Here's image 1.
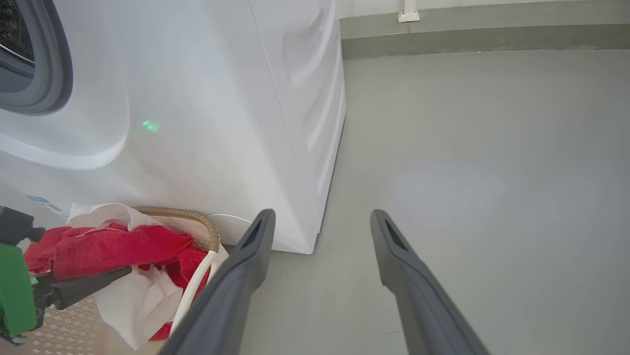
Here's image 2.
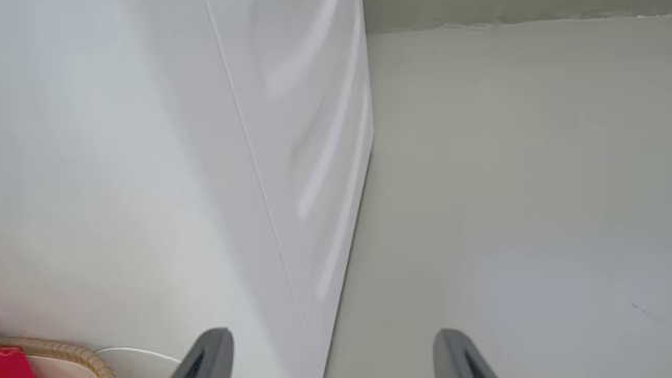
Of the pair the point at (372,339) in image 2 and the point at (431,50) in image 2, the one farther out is the point at (431,50) in image 2.
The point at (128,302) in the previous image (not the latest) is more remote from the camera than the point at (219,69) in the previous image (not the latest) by 134 millimeters.
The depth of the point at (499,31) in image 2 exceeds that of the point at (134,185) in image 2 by 729 millimeters.
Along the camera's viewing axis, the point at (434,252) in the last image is 570 millimeters out.
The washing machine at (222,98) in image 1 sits 194 millimeters from the camera.
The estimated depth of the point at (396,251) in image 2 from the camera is 576 millimeters.
